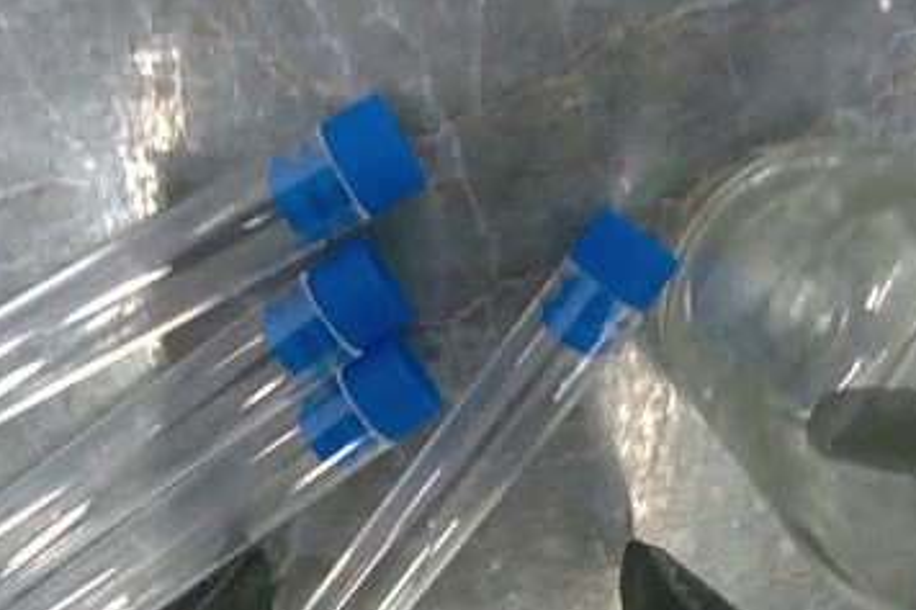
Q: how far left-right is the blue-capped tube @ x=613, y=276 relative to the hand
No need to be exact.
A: 22 millimetres right.
